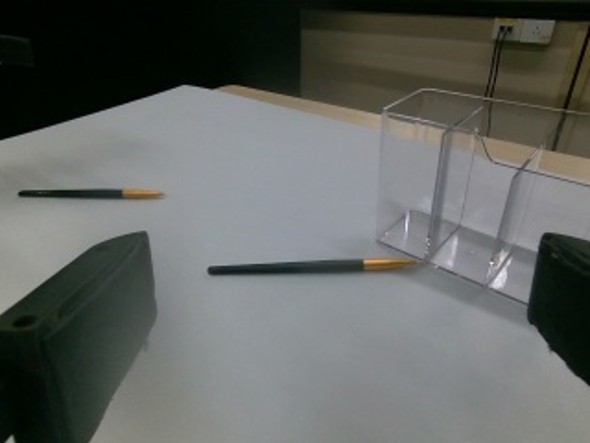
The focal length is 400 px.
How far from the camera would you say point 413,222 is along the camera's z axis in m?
0.265

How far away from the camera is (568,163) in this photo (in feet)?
0.782

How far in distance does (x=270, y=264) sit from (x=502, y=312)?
0.487 ft

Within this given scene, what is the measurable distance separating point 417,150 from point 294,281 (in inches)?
4.53

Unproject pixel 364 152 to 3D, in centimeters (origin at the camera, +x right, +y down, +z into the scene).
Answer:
(7.5, -7.5, 43.3)

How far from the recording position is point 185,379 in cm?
21.1

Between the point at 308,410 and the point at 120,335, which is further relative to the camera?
the point at 308,410

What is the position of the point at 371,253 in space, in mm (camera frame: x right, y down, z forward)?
(55, 23, 288)

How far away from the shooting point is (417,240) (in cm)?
27.0

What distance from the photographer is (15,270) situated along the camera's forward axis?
298mm

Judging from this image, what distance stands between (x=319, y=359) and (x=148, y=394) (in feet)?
0.295

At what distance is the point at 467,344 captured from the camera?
8.54 inches

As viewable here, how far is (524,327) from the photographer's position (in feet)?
0.733

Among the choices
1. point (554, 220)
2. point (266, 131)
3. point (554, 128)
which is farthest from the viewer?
point (266, 131)

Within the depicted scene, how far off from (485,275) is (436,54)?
1.425 metres

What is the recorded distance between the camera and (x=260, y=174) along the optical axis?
0.403 m

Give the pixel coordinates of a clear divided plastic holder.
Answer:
(504, 189)

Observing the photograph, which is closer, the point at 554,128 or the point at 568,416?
the point at 568,416
